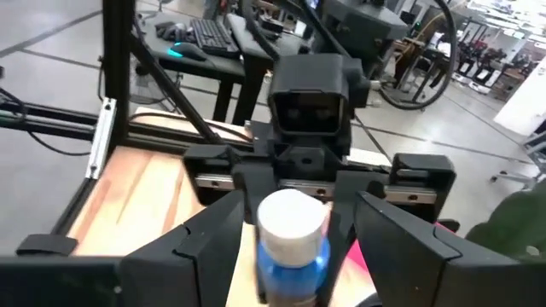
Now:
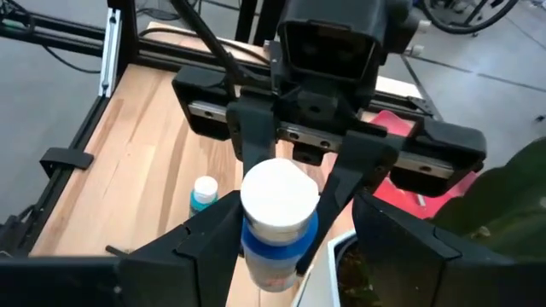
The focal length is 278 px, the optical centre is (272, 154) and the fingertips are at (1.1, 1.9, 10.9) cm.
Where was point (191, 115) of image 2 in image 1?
[198, 187]
